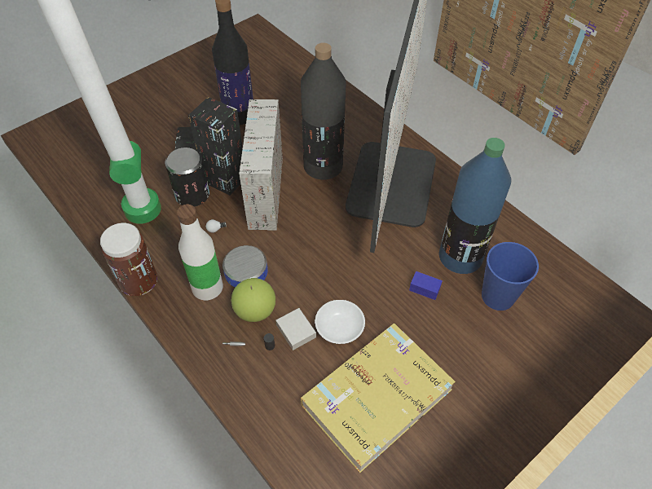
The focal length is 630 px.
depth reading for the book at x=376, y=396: 104.3cm
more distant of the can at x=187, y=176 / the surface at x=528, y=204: the surface at x=528, y=204
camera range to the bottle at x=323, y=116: 122.5cm
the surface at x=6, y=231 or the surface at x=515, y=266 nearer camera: the surface at x=515, y=266
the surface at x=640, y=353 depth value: 69.6cm
